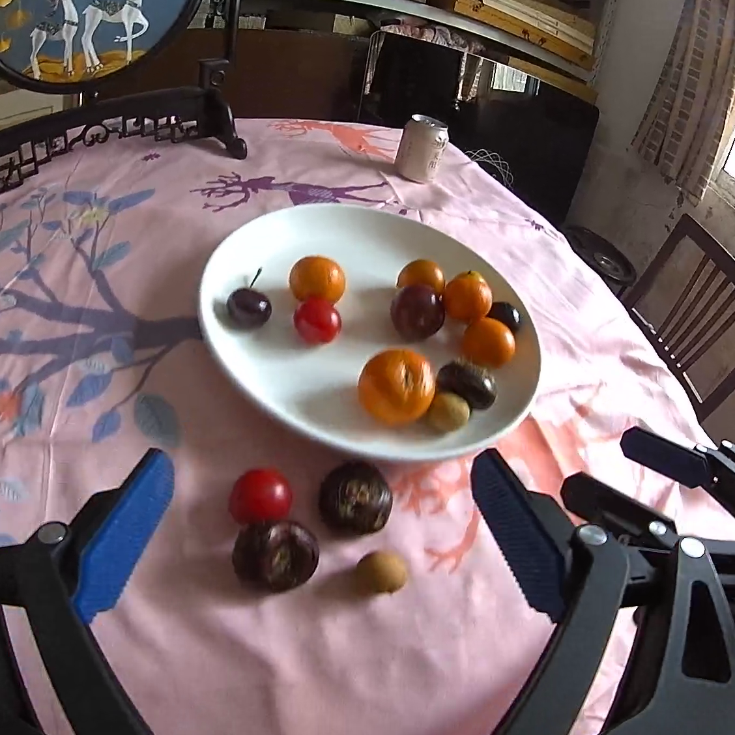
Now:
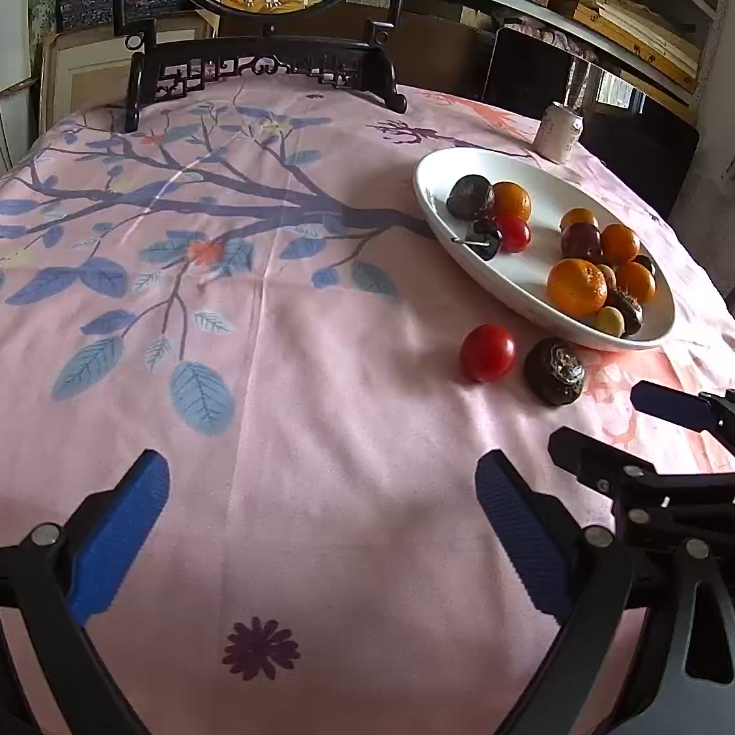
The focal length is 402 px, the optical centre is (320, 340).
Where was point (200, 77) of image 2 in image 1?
[33, 161]
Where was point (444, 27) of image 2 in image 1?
[315, 40]
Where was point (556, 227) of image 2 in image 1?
[393, 286]
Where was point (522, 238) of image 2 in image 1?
[329, 328]
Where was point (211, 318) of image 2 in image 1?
[11, 486]
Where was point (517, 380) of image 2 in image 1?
[309, 514]
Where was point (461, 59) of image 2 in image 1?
[337, 69]
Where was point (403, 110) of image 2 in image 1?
[244, 155]
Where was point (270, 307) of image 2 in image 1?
[56, 468]
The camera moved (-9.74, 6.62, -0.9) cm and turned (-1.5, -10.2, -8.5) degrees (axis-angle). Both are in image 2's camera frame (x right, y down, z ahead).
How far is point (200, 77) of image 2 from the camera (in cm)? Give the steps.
Match in image 1: (33, 161)
Lens distortion: too large to triangulate
Depth ~ 43.6 cm
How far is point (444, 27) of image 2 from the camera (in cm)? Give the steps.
Match in image 1: (315, 40)
Lens distortion: too large to triangulate
Depth ~ 89.6 cm
